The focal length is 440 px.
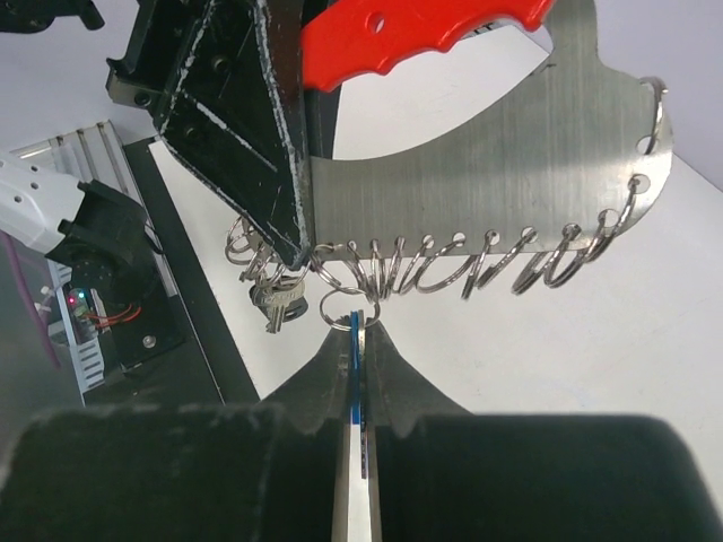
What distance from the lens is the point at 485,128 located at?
0.407 feet

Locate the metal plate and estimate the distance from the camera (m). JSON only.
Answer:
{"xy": [486, 192], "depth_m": 0.126}

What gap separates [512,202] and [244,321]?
0.436m

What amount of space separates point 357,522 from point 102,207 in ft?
1.262

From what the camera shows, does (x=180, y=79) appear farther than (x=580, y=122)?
Yes

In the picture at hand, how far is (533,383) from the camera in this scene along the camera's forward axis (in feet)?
1.586

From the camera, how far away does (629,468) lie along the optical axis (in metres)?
0.031

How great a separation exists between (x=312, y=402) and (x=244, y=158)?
121mm

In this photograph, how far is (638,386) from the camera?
1.588 feet

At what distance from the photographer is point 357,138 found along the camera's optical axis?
2.209ft

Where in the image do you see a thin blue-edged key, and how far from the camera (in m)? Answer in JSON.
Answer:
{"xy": [355, 340], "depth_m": 0.126}

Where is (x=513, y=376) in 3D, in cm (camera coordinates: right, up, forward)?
(16.7, -11.1, 48.7)

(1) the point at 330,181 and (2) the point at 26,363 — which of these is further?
(2) the point at 26,363

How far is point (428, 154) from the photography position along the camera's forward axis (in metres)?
0.135

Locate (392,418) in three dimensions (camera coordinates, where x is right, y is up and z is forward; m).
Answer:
(0.005, -0.022, 0.070)

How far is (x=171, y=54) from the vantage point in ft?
0.572

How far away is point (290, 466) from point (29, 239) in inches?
17.70

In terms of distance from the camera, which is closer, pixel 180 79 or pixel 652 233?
pixel 180 79

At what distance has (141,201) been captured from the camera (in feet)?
1.967
